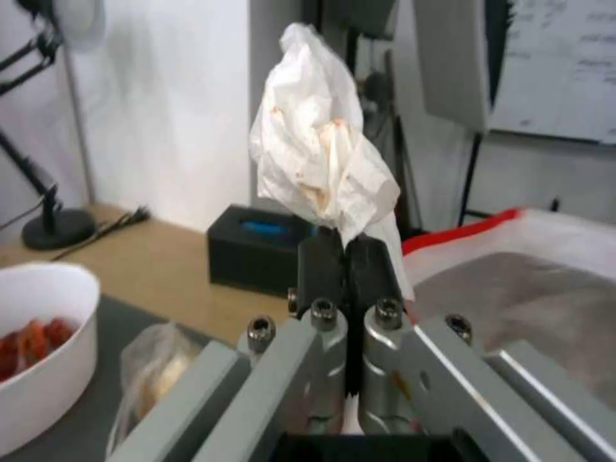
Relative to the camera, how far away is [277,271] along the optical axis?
2.060 ft

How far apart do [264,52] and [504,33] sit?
1.252 meters

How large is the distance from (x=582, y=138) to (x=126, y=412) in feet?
10.125

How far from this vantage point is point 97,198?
975mm

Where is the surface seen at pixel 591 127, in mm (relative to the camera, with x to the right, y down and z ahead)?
(2097, -592, 2305)

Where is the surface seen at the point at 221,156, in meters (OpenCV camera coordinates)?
(-0.219, -0.141, 0.770)

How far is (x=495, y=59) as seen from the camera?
1.434 metres

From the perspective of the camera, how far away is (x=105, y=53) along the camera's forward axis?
807 millimetres

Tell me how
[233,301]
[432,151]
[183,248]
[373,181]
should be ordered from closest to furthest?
[373,181], [233,301], [183,248], [432,151]

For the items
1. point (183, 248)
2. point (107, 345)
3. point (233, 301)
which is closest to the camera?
point (107, 345)

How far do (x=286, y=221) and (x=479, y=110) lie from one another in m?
1.156

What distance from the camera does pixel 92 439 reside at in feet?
1.299

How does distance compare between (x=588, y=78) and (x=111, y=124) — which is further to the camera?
(x=588, y=78)

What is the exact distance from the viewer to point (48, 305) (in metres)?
0.496

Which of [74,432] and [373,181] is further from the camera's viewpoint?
[74,432]

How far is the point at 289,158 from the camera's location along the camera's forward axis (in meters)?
0.120

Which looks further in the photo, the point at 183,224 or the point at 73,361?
the point at 183,224

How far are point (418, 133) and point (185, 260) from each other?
2676mm

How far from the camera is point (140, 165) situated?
34.34 inches

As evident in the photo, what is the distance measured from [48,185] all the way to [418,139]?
111.23 inches

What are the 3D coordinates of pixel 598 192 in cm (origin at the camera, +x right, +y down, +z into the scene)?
(243.6, -25.7, 261.9)

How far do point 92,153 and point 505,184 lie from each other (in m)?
3.078

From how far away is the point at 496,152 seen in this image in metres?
2.748
